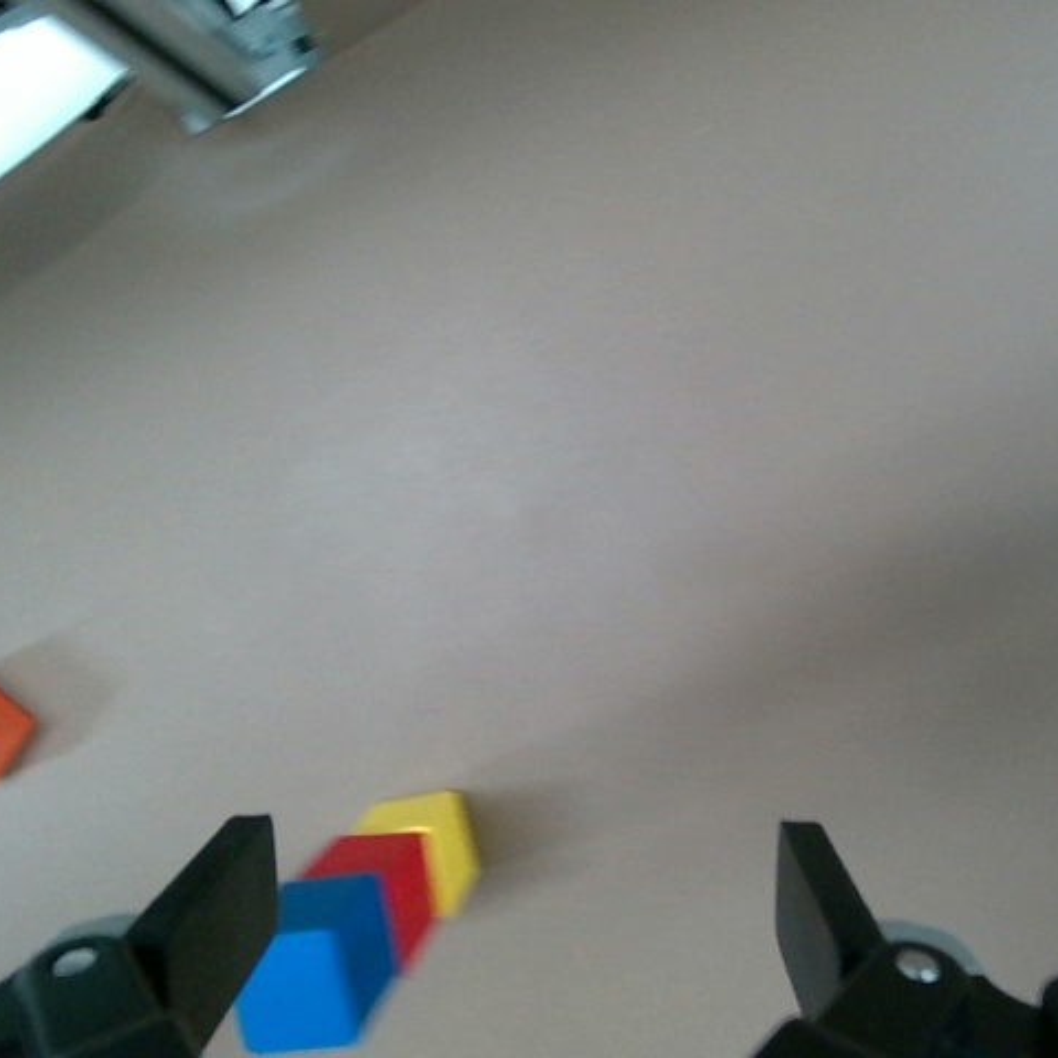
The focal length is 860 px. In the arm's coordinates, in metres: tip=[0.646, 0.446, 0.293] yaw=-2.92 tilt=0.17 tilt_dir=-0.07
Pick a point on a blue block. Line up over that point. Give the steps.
Blue block: pixel (314, 962)
Spot straight below the gripper: (654, 607)
Gap right in the picture ~ -0.122 m
Gap up in the picture ~ -0.118 m
Picture right, in the arm's axes = (cos(yaw), sin(yaw)) = (cos(-2.92), sin(-2.92)) = (-0.976, -0.220)
Picture up, in the arm's axes = (-sin(yaw), cos(yaw)) = (0.220, -0.976)
Move = gap right * picture right + gap up * picture up = -0.122 * (-0.976, -0.220) + (-0.118) * (0.220, -0.976) = (0.093, 0.142) m
Target = tip + move = (0.646, 0.446) + (0.093, 0.142) = (0.739, 0.588) m
Length of the move = sqrt(0.093**2 + 0.142**2) = 0.170 m
Lined up before moving (within 0.02 m)? 0.170 >= 0.02, so no
